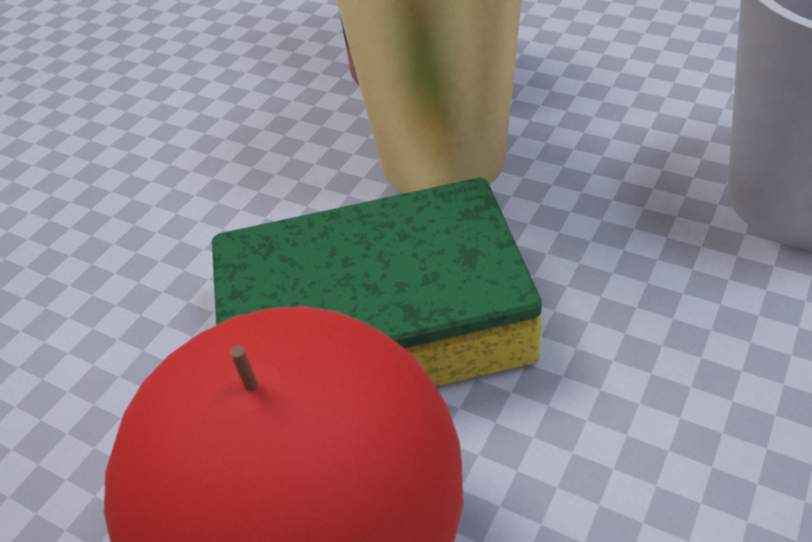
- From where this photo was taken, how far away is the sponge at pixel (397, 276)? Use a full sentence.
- The camera is separated from the sponge at pixel (397, 276) by 21.4 cm.
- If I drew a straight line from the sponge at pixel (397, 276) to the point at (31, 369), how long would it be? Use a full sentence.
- The point at (31, 369) lies at a distance from the sponge at pixel (397, 276) of about 11.8 cm.
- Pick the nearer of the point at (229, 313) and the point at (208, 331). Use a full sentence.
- Of the point at (229, 313) and the point at (208, 331), the shallower in depth is the point at (208, 331).
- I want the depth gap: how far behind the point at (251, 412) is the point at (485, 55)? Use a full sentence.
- The range offset of the point at (485, 55) beyond the point at (251, 412) is 9.5 cm.
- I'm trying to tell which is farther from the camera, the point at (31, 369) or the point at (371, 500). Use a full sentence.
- Comparing the point at (371, 500) and the point at (31, 369), the more distant object is the point at (31, 369).
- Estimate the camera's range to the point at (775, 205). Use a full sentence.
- The estimated depth of the point at (775, 205) from the camera is 23.6 cm.
